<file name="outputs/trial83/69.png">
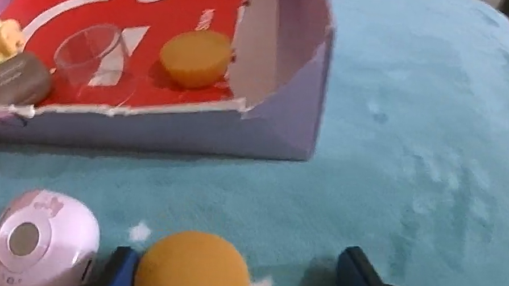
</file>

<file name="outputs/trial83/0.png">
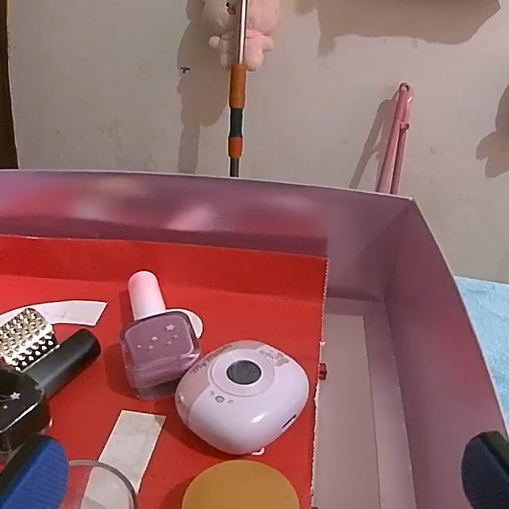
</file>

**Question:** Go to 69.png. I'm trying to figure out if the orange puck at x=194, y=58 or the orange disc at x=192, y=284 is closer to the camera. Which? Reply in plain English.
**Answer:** Of the orange puck at x=194, y=58 and the orange disc at x=192, y=284, nearest the camera position is the orange disc.

